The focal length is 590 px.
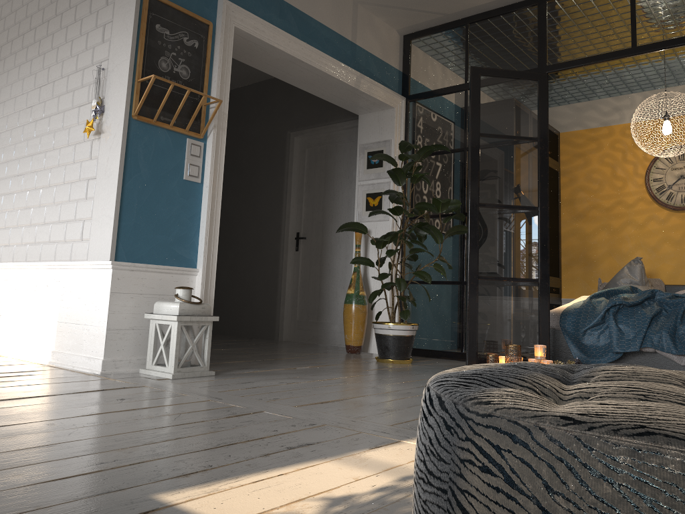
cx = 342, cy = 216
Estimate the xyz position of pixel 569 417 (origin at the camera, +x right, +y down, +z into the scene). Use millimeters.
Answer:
(200, 177, 521)

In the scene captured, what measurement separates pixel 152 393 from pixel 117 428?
0.72 meters

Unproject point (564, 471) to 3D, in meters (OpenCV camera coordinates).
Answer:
(0.19, 0.21, 0.50)

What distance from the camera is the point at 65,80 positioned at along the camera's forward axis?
3.81m

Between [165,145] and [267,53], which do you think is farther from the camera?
[267,53]

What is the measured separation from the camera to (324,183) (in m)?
6.37

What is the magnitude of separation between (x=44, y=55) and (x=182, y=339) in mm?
2311

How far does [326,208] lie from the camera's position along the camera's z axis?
6302mm

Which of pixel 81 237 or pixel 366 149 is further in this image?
pixel 366 149

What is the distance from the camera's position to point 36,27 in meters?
4.22

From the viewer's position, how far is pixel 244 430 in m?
1.93

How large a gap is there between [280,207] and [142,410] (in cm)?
443

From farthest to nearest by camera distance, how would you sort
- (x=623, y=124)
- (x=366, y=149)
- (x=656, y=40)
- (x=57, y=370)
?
(x=623, y=124) > (x=366, y=149) > (x=656, y=40) > (x=57, y=370)

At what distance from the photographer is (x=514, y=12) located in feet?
16.4

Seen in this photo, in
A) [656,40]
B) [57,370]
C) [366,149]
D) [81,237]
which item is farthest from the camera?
[366,149]

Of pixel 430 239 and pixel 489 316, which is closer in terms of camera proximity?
pixel 489 316

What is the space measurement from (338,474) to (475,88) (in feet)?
12.2

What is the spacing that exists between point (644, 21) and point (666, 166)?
2684 mm

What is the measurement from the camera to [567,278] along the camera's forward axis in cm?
702

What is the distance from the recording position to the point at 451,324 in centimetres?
496

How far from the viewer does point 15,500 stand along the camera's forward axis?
3.95 ft

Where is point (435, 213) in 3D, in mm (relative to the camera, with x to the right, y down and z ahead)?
(743, -27, 4715)

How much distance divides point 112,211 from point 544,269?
3097mm
